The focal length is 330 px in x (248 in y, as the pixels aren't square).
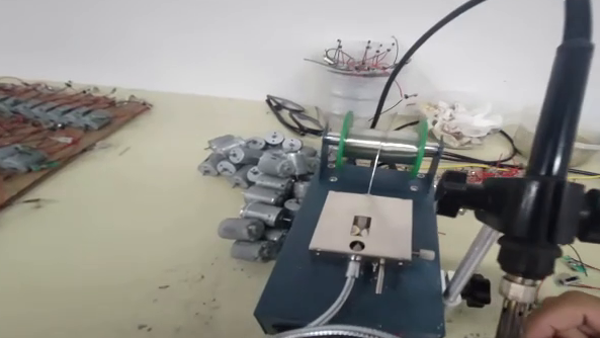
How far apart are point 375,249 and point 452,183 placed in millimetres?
84

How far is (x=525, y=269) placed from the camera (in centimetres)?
10.9

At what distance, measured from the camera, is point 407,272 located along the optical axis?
20.6cm

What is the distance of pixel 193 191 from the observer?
39.8 centimetres

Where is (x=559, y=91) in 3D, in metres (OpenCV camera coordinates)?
(0.099, -0.040, 0.110)

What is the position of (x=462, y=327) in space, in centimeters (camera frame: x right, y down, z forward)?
(12.5, 16.4, 23.7)

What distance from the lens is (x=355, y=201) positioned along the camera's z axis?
0.239 m

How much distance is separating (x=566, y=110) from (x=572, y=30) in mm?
44

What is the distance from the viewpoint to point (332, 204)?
237 millimetres

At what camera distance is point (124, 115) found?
0.530m

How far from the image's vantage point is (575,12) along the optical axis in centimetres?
11.2

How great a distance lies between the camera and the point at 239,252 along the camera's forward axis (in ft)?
0.961

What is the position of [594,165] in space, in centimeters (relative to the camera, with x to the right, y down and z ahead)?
(40.7, -0.6, 39.1)

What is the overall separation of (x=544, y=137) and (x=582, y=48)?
0.049 meters

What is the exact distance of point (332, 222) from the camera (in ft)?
0.736
